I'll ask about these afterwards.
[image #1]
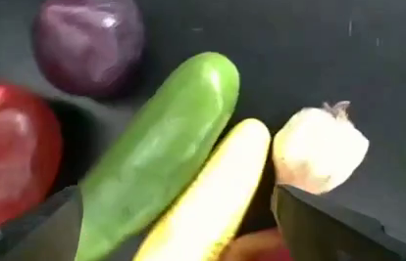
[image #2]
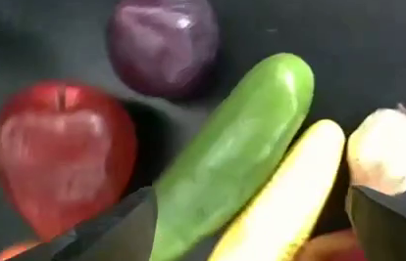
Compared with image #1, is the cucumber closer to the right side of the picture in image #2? yes
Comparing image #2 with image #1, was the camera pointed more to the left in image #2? yes
